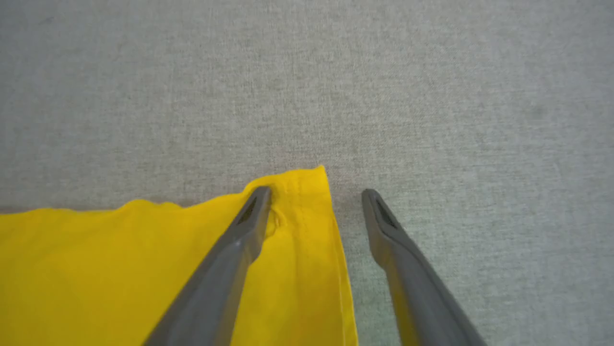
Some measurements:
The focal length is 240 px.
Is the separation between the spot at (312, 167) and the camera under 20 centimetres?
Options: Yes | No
Yes
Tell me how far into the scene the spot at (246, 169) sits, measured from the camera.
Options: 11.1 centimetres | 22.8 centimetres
11.1 centimetres
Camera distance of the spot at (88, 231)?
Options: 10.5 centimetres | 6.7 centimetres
10.5 centimetres
